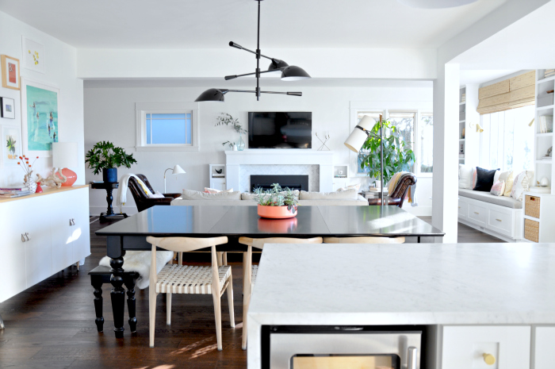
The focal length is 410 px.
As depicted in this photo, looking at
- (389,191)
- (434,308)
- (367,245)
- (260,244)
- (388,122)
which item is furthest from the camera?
(388,122)

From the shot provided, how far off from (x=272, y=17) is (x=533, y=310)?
12.0 feet

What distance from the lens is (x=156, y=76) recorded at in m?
5.23

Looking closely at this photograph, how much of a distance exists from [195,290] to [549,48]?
13.8ft

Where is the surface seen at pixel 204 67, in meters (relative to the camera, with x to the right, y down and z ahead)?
(-0.91, -1.48, 5.20)

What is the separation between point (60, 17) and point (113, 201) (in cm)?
458

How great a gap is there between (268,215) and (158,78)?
3.28 m

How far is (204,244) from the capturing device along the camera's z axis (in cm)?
228

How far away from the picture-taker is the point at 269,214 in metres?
2.87

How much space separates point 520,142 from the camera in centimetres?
660

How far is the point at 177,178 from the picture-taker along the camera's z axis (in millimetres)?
8023

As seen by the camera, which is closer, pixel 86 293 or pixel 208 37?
pixel 86 293

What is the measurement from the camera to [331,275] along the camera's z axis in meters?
1.15

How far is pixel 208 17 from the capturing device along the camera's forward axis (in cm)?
405

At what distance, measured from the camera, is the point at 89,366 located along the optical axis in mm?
2266

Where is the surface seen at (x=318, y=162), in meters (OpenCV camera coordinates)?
(0.78, -0.42, 7.82)

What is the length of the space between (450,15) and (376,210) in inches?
82.6

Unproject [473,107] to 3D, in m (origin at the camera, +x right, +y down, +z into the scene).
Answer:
(3.55, -1.39, 7.46)

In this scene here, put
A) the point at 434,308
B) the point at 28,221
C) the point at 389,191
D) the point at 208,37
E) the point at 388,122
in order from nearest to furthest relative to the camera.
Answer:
the point at 434,308 → the point at 28,221 → the point at 208,37 → the point at 389,191 → the point at 388,122

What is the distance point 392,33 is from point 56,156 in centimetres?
382

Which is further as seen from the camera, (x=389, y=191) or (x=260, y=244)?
(x=389, y=191)

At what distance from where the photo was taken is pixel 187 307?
3.15 meters

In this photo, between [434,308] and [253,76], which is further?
[253,76]
